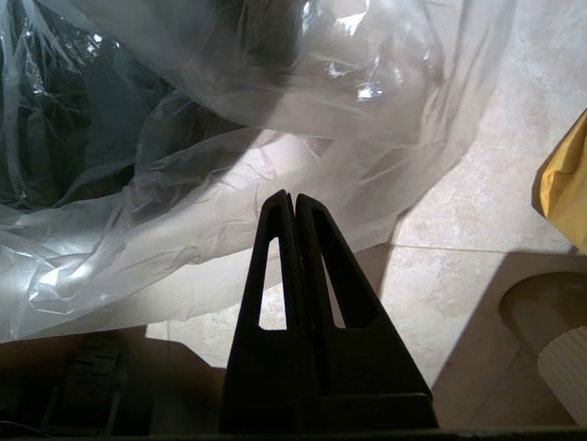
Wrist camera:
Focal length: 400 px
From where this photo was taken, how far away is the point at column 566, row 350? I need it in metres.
It's 0.536 metres away.
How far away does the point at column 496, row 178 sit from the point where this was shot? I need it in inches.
It's about 20.8 inches away.
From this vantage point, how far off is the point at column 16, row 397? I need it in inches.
The camera is 20.1 inches from the point at column 16, row 397.
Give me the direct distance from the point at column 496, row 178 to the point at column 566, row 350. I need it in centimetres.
approx 24.2 centimetres
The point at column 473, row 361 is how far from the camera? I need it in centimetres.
Somewhere near 72.4 centimetres.
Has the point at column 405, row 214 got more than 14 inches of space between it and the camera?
Yes.
